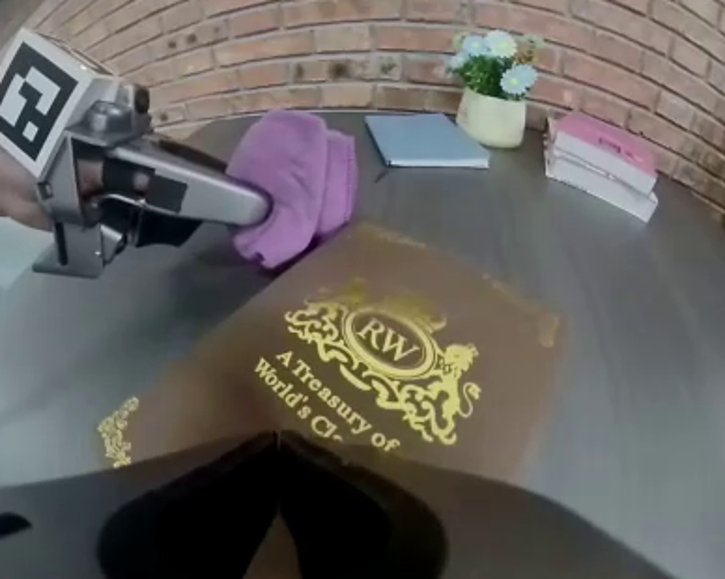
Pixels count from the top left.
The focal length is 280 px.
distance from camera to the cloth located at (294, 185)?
173 millimeters
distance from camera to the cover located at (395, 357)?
135 millimeters
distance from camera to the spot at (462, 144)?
415 millimeters
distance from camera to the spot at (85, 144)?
90 millimeters
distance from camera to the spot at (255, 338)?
135 millimeters
